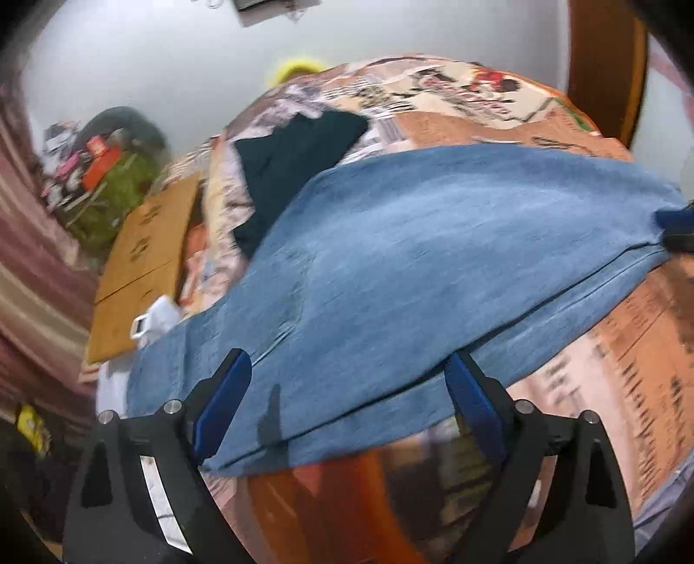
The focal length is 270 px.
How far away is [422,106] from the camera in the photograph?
1.142 feet

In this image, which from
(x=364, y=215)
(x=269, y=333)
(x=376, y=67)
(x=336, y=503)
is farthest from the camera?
(x=376, y=67)

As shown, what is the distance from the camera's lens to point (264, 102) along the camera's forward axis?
59.8cm

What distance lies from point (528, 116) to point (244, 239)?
57.2 centimetres

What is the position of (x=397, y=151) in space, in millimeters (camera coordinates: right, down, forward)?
(60, -155, 293)

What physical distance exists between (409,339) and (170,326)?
40.0 centimetres

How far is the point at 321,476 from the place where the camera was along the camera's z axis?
10.1 cm

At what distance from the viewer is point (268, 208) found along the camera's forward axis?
35.9 centimetres

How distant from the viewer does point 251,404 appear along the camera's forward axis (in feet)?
0.481

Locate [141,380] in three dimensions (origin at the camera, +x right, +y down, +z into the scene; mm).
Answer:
(-228, 111, 211)

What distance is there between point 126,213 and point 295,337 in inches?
57.86

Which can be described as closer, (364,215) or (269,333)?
(269,333)

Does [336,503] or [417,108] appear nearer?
[336,503]

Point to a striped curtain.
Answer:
(31,269)

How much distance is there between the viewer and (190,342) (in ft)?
0.796

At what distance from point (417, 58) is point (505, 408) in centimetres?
88.7

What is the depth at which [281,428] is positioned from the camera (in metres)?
0.125

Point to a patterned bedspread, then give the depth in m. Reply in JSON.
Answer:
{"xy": [476, 99], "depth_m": 0.439}

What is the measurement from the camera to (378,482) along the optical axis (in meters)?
0.091
